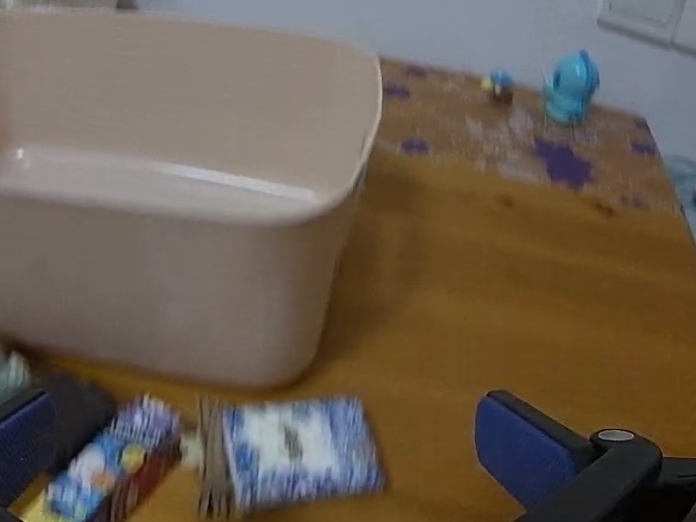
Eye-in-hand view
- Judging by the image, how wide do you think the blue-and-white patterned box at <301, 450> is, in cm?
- 6.4 cm.
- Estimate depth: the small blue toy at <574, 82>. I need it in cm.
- 55.4 cm.
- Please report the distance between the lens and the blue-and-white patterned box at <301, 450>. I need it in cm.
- 27.3 cm.
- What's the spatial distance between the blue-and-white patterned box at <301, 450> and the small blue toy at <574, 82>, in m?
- 0.458 m.
